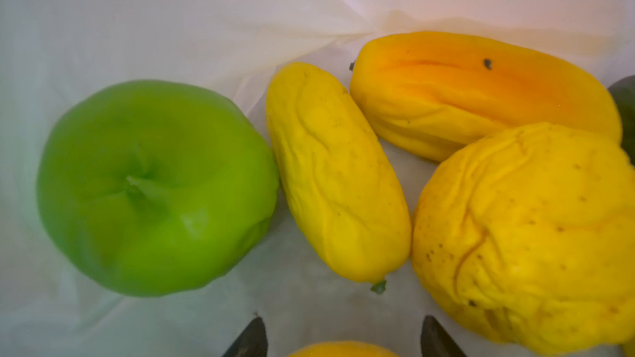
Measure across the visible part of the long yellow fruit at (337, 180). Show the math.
Actual span ≈ 10.5 cm
Edge pixels: (281, 69), (385, 275)
Span in the image = √((385 - 281)² + (275 - 69)²) = 231 px
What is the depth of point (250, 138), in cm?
9.7
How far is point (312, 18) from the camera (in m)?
0.213
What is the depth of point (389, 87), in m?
0.121
